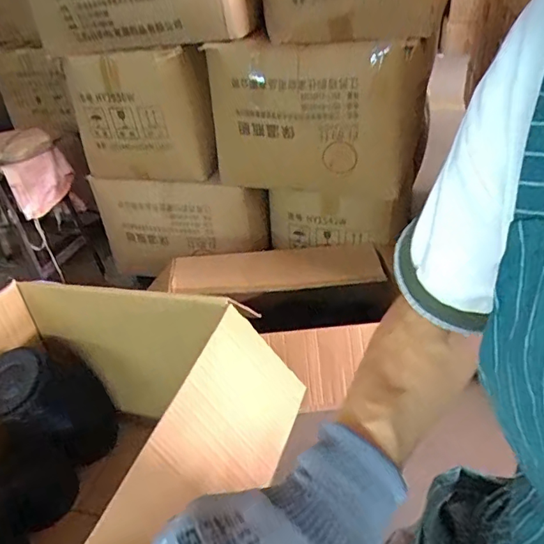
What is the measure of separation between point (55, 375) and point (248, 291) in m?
0.83

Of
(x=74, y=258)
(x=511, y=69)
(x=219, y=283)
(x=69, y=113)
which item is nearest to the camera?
(x=511, y=69)

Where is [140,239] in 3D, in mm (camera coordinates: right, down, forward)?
(-475, -117, 1818)

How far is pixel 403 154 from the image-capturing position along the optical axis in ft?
5.09

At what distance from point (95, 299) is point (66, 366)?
0.15 metres

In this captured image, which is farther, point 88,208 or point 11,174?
point 88,208

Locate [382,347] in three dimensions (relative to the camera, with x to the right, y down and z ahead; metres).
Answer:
(0.080, 0.055, 0.362)

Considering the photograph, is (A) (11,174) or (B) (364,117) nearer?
(B) (364,117)

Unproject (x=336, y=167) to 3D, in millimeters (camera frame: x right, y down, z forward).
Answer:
(186, -303, 1459)

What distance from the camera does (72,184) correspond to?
203.5 cm

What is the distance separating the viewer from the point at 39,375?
852 millimetres

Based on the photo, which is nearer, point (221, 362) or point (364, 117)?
point (221, 362)

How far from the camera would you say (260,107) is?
56.86 inches

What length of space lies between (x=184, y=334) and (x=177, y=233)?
88.8cm

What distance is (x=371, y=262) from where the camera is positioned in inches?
65.11

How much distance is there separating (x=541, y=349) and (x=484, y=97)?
0.407ft

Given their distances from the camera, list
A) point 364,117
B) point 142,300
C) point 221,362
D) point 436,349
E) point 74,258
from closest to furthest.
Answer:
point 436,349, point 221,362, point 142,300, point 364,117, point 74,258

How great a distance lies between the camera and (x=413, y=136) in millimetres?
1568

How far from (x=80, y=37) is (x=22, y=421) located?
122.3 cm

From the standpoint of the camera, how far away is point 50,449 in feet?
2.87

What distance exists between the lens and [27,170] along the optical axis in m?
1.75

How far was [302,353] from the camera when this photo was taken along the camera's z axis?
134.9 cm

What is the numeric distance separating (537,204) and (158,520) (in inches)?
19.93
